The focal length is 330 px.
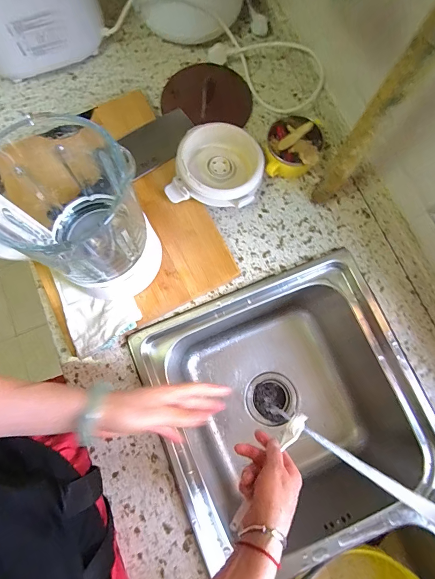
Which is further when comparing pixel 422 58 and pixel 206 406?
pixel 206 406

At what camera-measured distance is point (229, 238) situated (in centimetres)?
56.5

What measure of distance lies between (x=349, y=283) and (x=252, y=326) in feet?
0.774

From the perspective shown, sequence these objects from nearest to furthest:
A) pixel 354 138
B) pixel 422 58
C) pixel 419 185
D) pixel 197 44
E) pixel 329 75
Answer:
pixel 422 58, pixel 354 138, pixel 419 185, pixel 329 75, pixel 197 44

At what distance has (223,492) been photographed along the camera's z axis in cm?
62.1

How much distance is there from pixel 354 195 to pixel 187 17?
0.431 meters

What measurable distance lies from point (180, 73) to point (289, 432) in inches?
26.38

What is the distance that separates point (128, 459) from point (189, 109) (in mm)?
605

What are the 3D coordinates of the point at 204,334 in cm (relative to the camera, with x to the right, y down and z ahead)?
(-2.6, 9.5, 68.1)

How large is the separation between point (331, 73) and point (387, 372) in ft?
1.696

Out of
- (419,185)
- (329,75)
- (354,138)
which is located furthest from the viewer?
(329,75)

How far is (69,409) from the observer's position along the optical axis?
0.331m

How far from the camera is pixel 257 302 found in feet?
1.808

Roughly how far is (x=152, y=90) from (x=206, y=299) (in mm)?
423

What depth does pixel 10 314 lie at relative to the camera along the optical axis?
132.1cm

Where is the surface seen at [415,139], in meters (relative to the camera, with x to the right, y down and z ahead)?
(0.300, -0.227, 0.493)

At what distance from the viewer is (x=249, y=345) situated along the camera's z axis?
2.380ft

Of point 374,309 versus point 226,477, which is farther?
point 226,477

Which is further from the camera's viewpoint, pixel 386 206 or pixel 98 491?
pixel 386 206

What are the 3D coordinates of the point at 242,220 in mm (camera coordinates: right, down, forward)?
(45, -120, 570)

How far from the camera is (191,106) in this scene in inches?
23.70

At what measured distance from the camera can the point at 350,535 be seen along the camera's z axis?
18.85 inches

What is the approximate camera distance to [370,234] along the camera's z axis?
0.565 m
